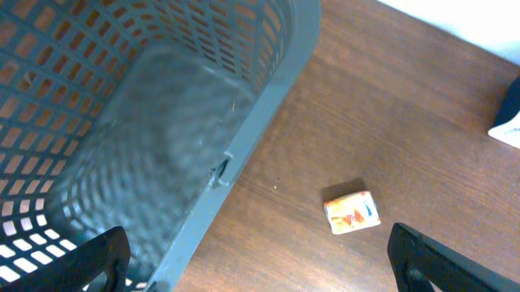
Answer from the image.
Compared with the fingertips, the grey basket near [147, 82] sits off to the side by 20 cm left.
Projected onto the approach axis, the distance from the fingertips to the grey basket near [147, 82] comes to 38 cm.
